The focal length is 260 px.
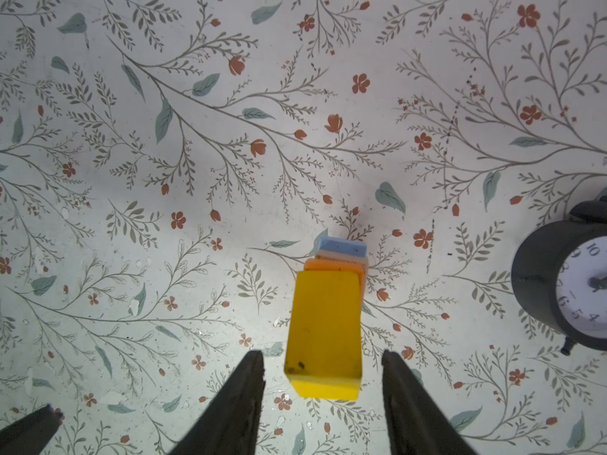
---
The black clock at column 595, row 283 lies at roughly 0.174 m from the camera.
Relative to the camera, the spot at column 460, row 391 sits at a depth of 0.227 m.
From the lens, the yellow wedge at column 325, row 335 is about 0.116 m away.
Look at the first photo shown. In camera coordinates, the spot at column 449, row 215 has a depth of 0.218 m.
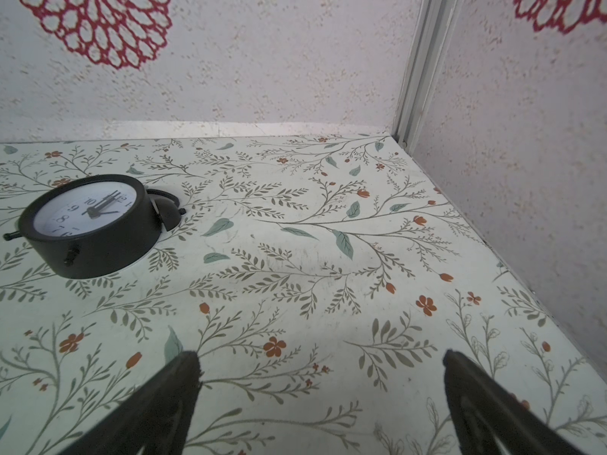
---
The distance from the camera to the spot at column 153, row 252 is 0.246 m.
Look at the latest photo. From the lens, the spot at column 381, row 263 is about 0.240 m away.
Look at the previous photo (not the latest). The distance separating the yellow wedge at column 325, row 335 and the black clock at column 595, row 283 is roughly 0.216 m.
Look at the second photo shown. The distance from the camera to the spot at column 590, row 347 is 0.223 m.
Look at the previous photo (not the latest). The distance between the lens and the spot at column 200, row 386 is 0.273 m.
